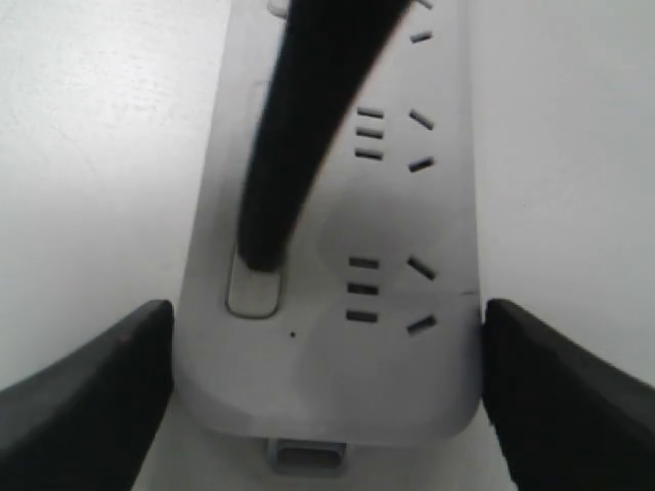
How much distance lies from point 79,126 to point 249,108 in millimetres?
54

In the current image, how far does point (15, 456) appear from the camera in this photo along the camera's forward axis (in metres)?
0.061

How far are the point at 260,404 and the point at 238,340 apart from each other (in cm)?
1.3

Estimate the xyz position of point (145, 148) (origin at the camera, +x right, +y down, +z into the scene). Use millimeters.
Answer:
(-51, -21, 144)

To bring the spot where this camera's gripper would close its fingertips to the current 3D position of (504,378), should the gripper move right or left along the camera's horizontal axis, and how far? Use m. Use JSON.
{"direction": "right", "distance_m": 0.036}

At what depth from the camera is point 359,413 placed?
0.102 meters

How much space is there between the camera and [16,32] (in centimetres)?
14.9

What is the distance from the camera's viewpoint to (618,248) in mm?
165

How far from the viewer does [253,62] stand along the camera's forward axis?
13.0cm

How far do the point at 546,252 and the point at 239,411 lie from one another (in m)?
0.109

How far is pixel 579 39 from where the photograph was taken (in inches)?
7.71

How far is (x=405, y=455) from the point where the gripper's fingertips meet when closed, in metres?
0.034

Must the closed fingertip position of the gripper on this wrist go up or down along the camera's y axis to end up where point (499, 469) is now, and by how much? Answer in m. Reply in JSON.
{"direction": "down", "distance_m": 0.032}

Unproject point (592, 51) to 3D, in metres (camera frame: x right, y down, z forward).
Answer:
(0.102, -0.065, 0.195)

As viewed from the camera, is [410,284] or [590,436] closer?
[590,436]

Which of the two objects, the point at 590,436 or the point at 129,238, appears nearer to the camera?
the point at 590,436

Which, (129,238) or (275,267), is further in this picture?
(129,238)

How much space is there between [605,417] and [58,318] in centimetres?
11.7

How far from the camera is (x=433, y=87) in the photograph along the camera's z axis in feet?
0.453

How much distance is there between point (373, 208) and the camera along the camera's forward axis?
0.395 feet

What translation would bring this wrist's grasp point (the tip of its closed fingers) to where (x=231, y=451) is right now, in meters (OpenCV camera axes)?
(-0.024, 0.023, 0.002)

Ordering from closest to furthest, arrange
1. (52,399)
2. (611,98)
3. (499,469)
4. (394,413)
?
(52,399) < (394,413) < (499,469) < (611,98)

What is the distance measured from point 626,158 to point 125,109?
168 mm

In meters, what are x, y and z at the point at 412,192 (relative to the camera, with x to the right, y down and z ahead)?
(0.022, -0.007, 0.124)

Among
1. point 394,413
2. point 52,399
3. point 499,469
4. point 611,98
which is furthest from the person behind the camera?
point 611,98

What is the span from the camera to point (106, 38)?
15.5cm

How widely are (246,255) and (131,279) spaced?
4.0 cm
